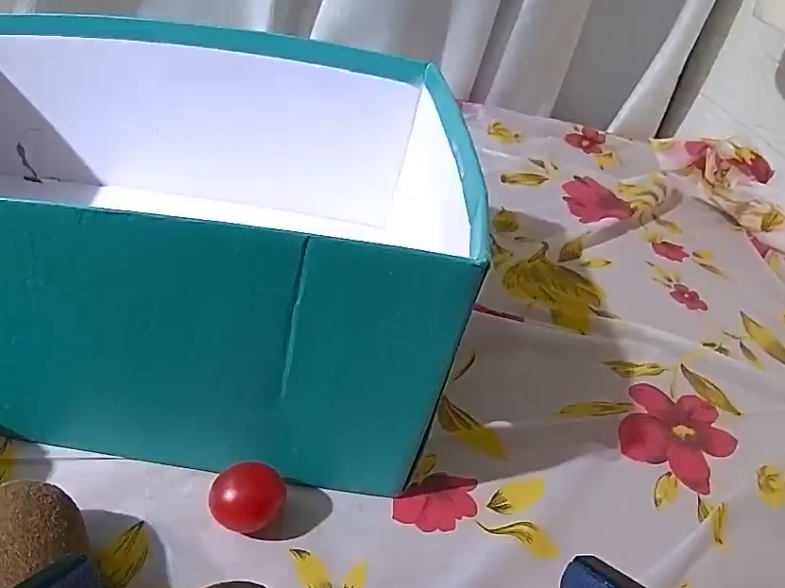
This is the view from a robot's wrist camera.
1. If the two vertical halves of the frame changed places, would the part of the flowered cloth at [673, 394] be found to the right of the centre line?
no
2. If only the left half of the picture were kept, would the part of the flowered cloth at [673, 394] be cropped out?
yes
